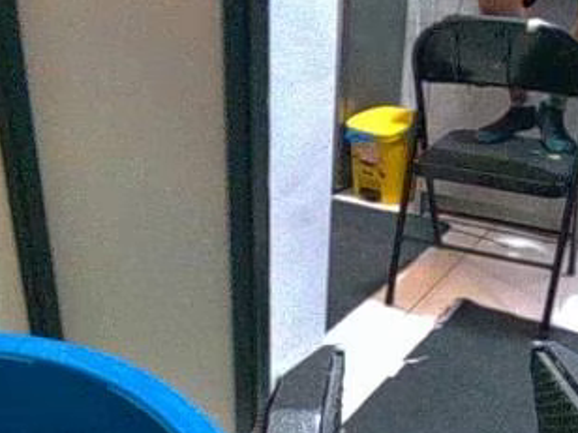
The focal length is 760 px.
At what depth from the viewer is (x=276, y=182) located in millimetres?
1154

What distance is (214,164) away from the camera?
108.4 centimetres

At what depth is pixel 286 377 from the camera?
9.4 centimetres

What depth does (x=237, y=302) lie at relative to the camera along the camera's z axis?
1169 mm

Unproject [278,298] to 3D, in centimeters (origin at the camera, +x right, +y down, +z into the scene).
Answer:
(-1.5, 13.3, 122.0)

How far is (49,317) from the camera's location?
0.98 metres

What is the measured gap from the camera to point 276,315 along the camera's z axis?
122.5cm

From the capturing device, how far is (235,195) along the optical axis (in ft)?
3.66

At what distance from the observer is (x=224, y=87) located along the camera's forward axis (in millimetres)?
1066

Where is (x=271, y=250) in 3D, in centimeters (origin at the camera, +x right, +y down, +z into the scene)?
(-2.5, 5.3, 117.9)

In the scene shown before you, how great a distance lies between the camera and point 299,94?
115.9 centimetres
